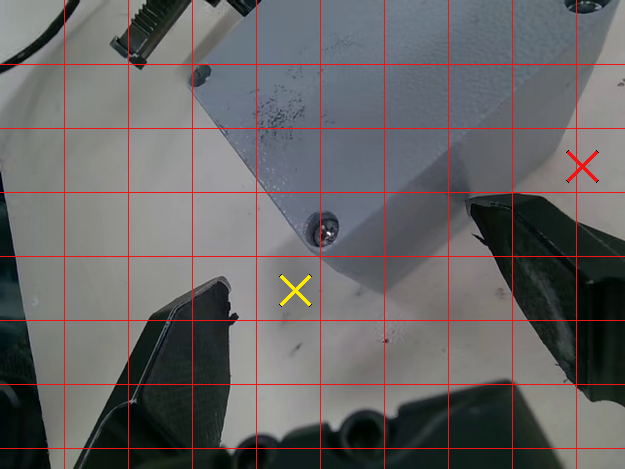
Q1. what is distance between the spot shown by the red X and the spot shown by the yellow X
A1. The spot shown by the red X and the spot shown by the yellow X sit about 9 cm from each other.

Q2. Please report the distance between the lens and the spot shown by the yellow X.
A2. Measured from the camera, the spot shown by the yellow X is 12 cm away.

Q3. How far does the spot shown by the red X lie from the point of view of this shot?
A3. The spot shown by the red X is at a depth of 11 cm.

